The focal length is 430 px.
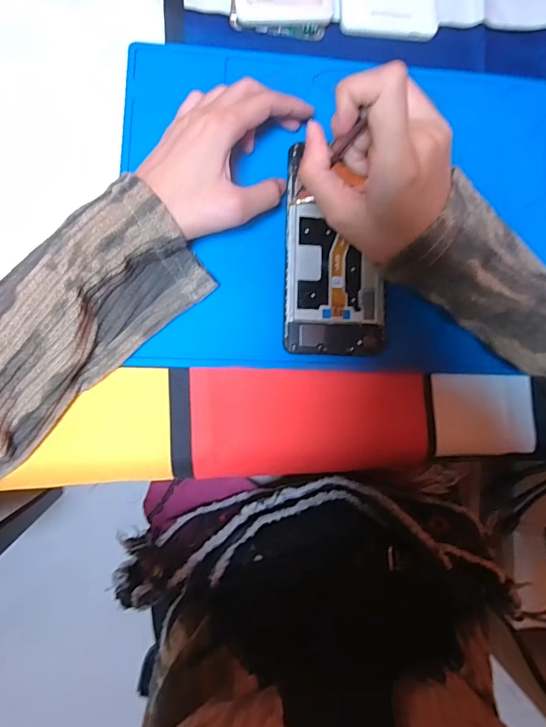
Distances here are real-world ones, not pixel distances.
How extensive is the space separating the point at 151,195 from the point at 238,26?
0.17 m

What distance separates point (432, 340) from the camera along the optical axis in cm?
30.5

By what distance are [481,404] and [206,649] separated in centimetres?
27.7

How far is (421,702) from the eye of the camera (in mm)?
279

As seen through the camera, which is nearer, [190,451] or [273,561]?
[190,451]

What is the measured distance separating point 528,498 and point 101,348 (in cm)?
63.5

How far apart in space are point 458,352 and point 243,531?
9.78 inches

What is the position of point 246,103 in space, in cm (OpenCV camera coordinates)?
(-1.6, -15.7, 23.8)

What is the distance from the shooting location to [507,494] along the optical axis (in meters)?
0.67

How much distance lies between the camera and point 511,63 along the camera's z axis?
0.31 meters

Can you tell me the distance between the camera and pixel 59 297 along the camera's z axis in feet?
0.75

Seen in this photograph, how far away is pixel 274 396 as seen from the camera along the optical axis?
30.6cm

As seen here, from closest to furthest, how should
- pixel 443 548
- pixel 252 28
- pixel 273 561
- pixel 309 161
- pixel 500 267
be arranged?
pixel 309 161, pixel 500 267, pixel 252 28, pixel 273 561, pixel 443 548

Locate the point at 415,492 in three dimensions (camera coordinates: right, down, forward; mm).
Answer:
(149, 132, 473)

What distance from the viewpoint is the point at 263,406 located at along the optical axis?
304 millimetres

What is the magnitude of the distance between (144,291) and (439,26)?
301mm

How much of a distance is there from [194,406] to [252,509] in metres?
0.16

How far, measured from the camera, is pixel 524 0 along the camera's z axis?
0.31m

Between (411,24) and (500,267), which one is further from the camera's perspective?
(411,24)

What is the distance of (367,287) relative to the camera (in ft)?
0.98

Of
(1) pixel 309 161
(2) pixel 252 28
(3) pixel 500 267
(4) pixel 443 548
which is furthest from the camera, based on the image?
(4) pixel 443 548

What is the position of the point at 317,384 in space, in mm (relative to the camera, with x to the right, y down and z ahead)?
(32, 13, 310)

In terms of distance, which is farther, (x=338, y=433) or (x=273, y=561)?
(x=273, y=561)
